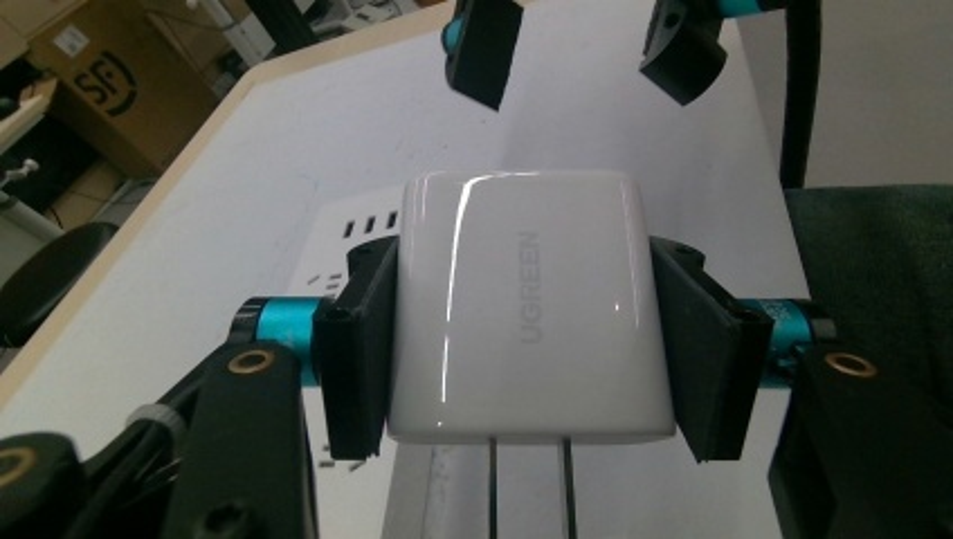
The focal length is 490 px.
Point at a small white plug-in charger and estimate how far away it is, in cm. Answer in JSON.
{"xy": [531, 353], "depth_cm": 8.6}
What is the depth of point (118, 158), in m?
2.779
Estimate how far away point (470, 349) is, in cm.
8.7
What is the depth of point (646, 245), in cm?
9.6
